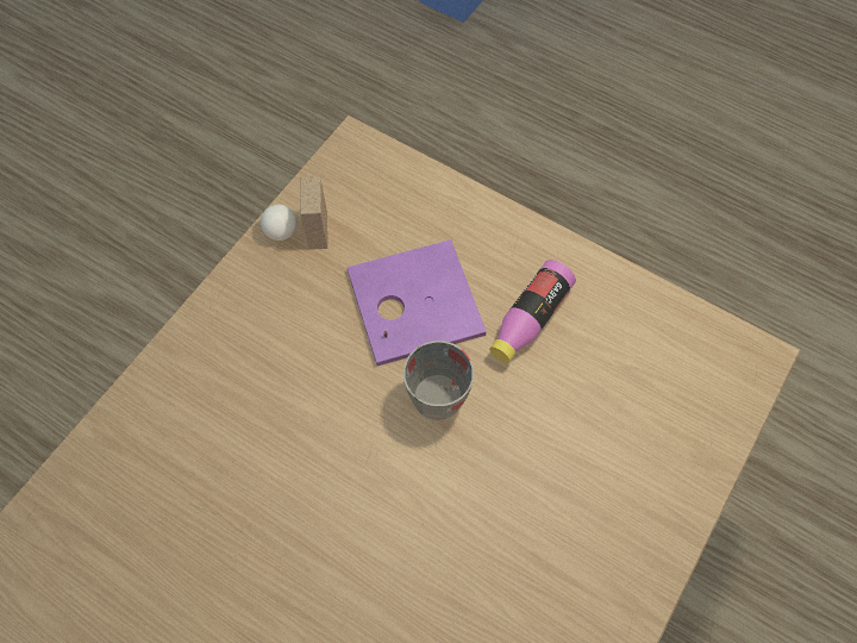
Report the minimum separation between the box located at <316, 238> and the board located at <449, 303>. 5cm
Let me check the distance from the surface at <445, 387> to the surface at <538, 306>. 15cm
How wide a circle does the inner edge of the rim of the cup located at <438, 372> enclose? 8cm
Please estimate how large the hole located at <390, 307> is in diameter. 4cm
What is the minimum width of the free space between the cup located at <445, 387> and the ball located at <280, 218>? 26cm
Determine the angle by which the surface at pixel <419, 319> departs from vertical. 90°
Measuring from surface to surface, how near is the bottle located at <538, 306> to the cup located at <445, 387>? 5cm
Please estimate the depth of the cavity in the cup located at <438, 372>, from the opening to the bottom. 7cm
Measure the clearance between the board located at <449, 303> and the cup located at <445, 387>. 3cm
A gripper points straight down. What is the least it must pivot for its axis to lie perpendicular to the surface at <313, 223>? 90°
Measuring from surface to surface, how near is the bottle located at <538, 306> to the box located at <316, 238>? 26cm
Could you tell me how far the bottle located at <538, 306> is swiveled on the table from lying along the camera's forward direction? 35°
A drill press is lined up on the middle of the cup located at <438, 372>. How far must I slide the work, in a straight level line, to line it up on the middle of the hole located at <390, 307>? 13cm
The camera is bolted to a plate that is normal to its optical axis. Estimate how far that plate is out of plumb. 63°
